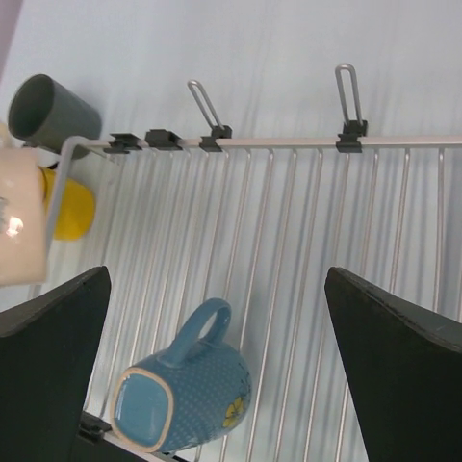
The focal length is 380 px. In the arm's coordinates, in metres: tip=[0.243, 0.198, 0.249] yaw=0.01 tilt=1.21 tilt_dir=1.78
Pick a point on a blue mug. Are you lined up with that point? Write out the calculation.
Blue mug: at (182, 397)
Going straight down, the gripper lands at: (338, 310)
Gap right in the image ≈ -0.080 m
Gap up in the image ≈ -0.061 m
Image right, in the arm's axes = (cos(yaw), sin(yaw)) = (cos(0.01), sin(0.01)) = (1.000, 0.010)
Image up, in the arm's axes = (-sin(yaw), cos(yaw)) = (-0.010, 1.000)
Move = gap right × image right + gap up × image up = -0.080 × (1.000, 0.010) + (-0.061) × (-0.010, 1.000) = (-0.079, -0.062) m
New position = tip + move = (0.243, 0.198) + (-0.079, -0.062) = (0.164, 0.136) m
Distance to move = √((-0.079)² + (-0.062)²) = 0.100 m
Lined up (within 0.02 m)? 0.100 ≥ 0.02, so no
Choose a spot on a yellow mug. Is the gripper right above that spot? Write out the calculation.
Yellow mug: at (77, 209)
Going straight down, the gripper lands at: (338, 310)
Gap right in the image ≈ -0.307 m
Gap up in the image ≈ 0.138 m
Image right, in the arm's axes = (cos(yaw), sin(yaw)) = (cos(0.01), sin(0.01)) = (1.000, 0.010)
Image up, in the arm's axes = (-sin(yaw), cos(yaw)) = (-0.010, 1.000)
Move = gap right × image right + gap up × image up = -0.307 × (1.000, 0.010) + 0.138 × (-0.010, 1.000) = (-0.308, 0.135) m
New position = tip + move = (0.243, 0.198) + (-0.308, 0.135) = (-0.065, 0.333) m
Distance to move = √((-0.308)² + 0.135²) = 0.336 m
Lined up (within 0.02 m)? 0.336 ≥ 0.02, so no
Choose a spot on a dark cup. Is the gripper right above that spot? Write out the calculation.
Dark cup: at (54, 115)
Going straight down, the gripper lands at: (338, 310)
Gap right in the image ≈ -0.300 m
Gap up in the image ≈ 0.243 m
Image right, in the arm's axes = (cos(yaw), sin(yaw)) = (cos(0.01), sin(0.01)) = (1.000, 0.010)
Image up, in the arm's axes = (-sin(yaw), cos(yaw)) = (-0.010, 1.000)
Move = gap right × image right + gap up × image up = -0.300 × (1.000, 0.010) + 0.243 × (-0.010, 1.000) = (-0.302, 0.240) m
New position = tip + move = (0.243, 0.198) + (-0.302, 0.240) = (-0.059, 0.438) m
Distance to move = √((-0.302)² + 0.240²) = 0.386 m
Lined up (within 0.02 m)? 0.386 ≥ 0.02, so no
